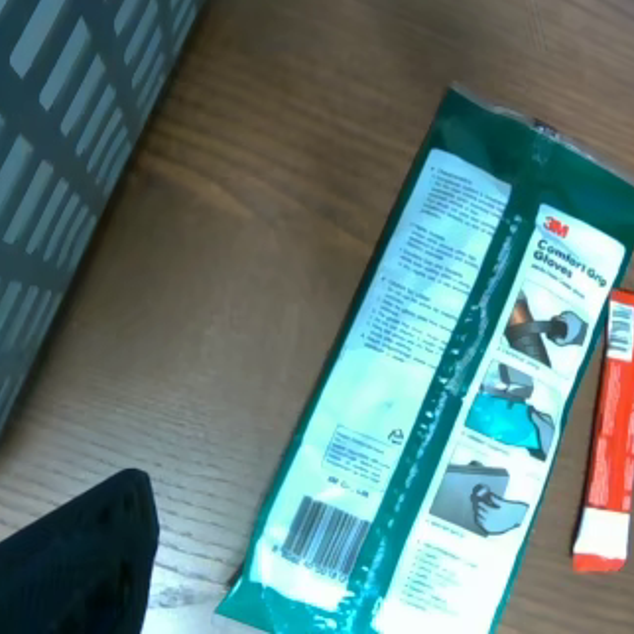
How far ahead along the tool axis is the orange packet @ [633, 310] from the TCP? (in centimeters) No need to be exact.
26 cm
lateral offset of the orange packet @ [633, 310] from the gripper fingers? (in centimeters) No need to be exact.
13 cm to the right
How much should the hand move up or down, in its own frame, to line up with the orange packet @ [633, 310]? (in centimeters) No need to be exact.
11 cm down
